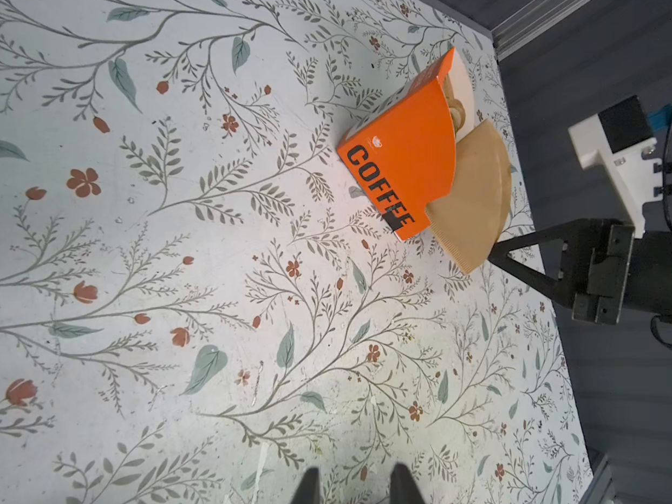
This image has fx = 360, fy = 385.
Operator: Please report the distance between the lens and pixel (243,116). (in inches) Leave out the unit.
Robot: 11.8
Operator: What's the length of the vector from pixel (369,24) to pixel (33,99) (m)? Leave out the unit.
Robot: 0.332
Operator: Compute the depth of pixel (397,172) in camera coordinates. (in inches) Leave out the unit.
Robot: 13.0
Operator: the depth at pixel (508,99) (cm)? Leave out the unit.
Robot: 69.8
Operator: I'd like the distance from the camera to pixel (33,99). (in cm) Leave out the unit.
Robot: 21.9
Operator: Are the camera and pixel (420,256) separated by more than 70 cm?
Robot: no
